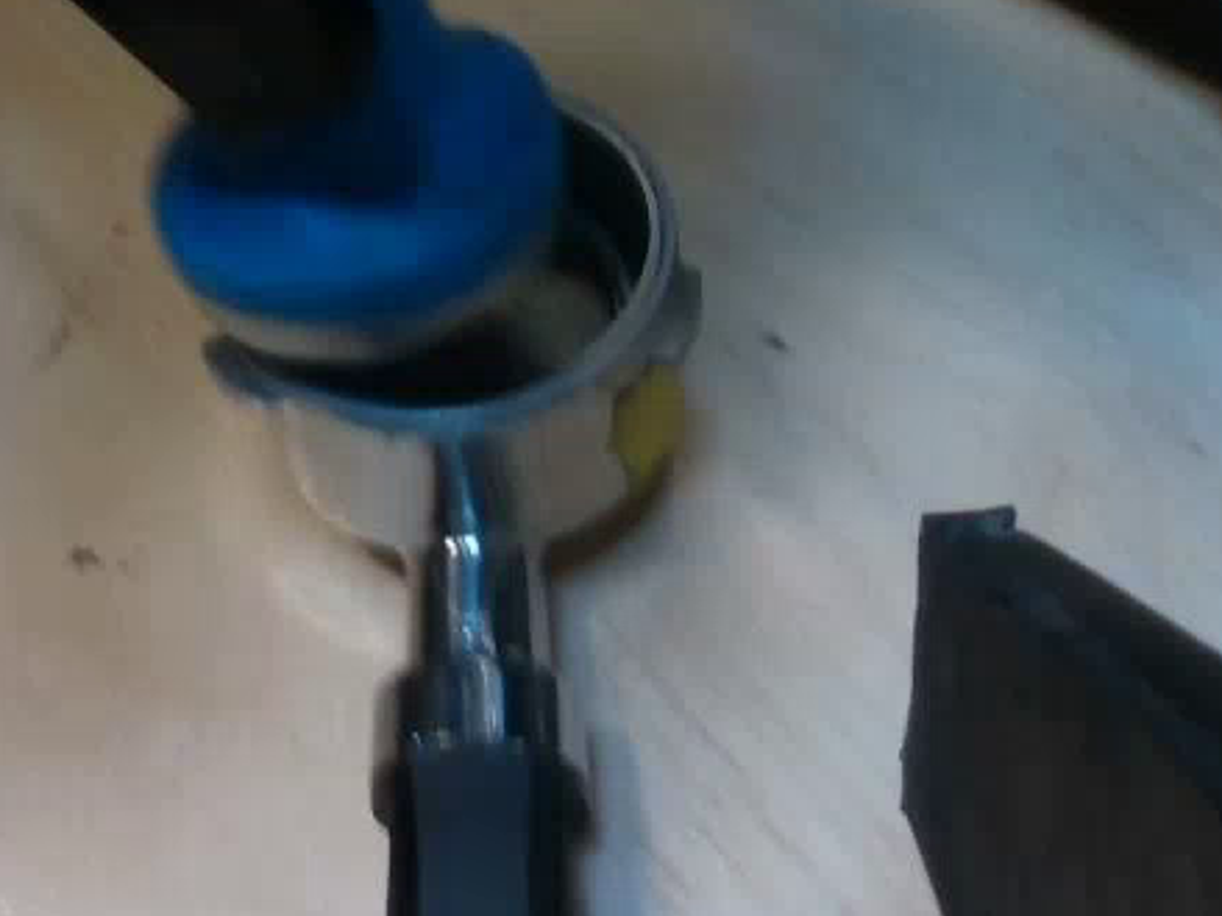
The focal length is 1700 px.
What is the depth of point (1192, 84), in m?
0.271
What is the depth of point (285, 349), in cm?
20.2
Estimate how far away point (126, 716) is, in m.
0.229
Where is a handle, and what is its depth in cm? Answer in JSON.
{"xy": [480, 817], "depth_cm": 19.2}
